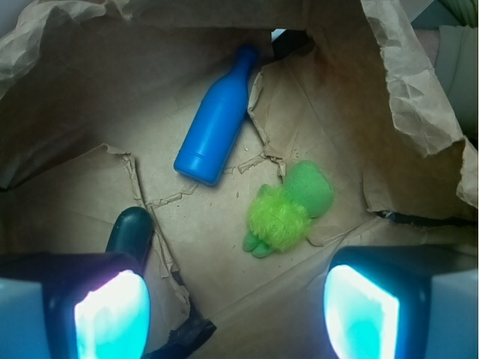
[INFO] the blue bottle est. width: 1.3 inches
